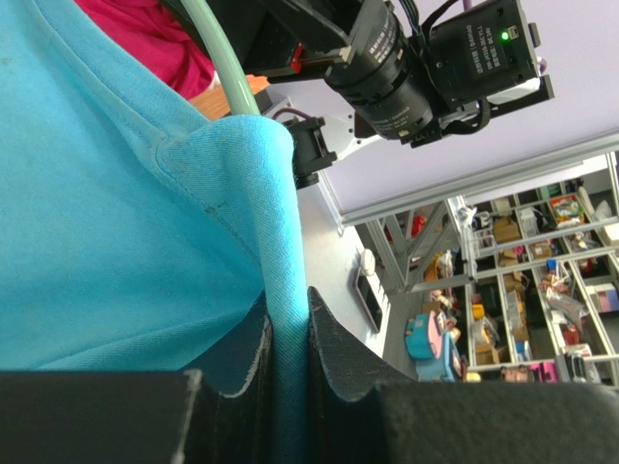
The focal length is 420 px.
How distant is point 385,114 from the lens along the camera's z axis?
29.3cm

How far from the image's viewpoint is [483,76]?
10.33 inches

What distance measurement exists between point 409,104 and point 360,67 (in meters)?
0.06

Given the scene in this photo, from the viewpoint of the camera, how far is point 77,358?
0.14 meters

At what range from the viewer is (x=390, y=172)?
879mm

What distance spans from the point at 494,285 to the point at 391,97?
5117mm

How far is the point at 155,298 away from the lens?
0.16m

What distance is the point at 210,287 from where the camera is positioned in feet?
0.53

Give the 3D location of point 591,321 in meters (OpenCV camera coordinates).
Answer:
(2.671, 0.854, 4.025)

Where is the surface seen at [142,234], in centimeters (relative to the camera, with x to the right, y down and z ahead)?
(-6.6, 0.1, 16.2)

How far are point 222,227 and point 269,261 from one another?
4.8cm

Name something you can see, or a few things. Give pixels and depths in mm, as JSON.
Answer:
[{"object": "t-shirt", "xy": [20, 193], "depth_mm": 164}]

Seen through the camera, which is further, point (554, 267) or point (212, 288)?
point (554, 267)

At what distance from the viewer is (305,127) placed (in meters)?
0.53

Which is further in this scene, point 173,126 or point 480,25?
point 480,25

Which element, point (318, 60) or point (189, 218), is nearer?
point (189, 218)

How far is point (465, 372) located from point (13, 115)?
14.919ft

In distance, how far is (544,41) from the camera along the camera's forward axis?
27.48 inches
